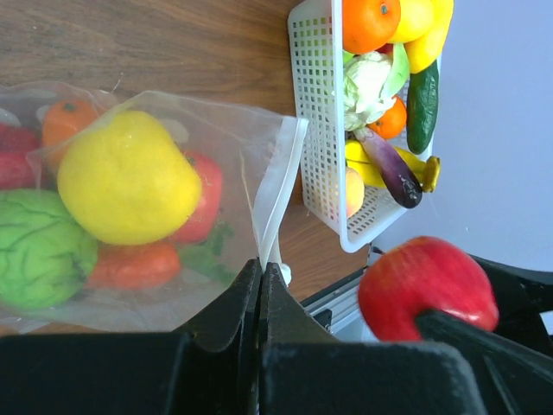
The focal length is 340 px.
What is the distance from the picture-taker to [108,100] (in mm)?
296

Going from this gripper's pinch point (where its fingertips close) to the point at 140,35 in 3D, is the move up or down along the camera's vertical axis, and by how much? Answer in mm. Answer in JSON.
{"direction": "up", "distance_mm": 181}

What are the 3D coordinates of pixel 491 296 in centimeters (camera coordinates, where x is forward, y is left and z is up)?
(19.2, -12.0, -5.0)

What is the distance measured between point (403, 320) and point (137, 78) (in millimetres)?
298

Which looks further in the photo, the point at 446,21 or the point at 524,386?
the point at 446,21

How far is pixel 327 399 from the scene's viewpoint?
3.0cm

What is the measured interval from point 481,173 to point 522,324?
0.45m

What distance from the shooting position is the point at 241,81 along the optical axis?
0.39m

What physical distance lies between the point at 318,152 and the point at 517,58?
1.295ft

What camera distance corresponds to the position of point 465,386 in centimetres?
3.1

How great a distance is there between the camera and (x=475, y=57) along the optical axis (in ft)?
1.94

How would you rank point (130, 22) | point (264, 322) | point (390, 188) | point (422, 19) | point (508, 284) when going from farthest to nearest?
point (390, 188) > point (422, 19) > point (130, 22) > point (508, 284) > point (264, 322)

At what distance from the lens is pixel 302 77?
42.7 cm

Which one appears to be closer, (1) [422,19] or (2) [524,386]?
(2) [524,386]

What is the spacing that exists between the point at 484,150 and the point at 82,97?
627 mm

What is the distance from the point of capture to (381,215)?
53.5 centimetres

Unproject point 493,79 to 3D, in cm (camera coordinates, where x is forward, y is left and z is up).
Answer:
(57.7, -36.7, 22.6)

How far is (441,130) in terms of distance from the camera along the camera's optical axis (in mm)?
652

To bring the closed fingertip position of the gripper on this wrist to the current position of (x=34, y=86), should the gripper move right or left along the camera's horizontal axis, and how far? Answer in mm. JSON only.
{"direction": "left", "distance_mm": 183}

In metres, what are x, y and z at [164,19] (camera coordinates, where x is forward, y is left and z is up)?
(0.311, 0.109, 0.178)

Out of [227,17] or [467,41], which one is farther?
[467,41]

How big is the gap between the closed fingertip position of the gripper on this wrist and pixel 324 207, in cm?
34.3

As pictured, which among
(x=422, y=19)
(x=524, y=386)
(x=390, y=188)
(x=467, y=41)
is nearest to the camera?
(x=524, y=386)

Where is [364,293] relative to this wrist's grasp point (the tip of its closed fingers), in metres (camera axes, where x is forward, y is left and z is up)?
(0.069, -0.061, -0.029)

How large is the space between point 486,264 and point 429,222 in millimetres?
490

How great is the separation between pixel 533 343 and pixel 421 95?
1.283 ft

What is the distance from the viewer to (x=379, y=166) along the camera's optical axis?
0.53 meters
